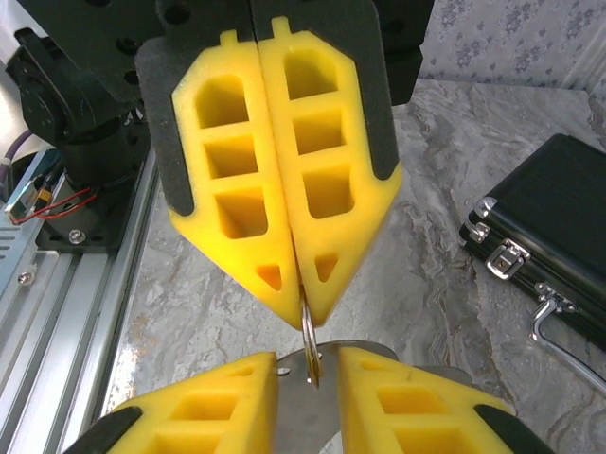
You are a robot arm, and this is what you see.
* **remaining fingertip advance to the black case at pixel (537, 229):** 222 millimetres
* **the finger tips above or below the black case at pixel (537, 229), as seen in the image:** Below
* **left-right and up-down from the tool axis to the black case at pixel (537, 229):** Right: 205 millimetres / down: 68 millimetres
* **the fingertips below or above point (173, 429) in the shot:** Above
